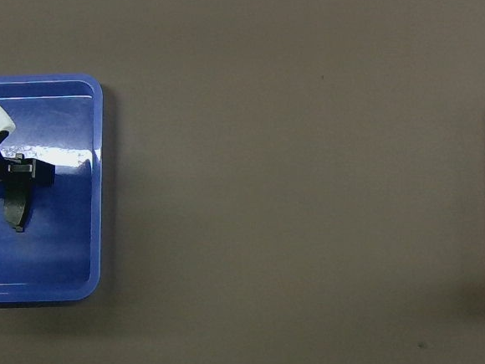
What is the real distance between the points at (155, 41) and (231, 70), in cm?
12.7
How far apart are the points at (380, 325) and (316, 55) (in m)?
0.420
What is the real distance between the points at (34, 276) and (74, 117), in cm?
24.4
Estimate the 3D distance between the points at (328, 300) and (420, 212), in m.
0.188
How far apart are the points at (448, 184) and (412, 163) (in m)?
0.062
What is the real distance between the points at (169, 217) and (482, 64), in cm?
53.2
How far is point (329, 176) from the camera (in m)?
0.860
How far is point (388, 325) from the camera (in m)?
0.840
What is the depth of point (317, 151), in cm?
87.0
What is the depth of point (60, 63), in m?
0.880
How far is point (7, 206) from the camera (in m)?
0.842
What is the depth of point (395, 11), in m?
0.889
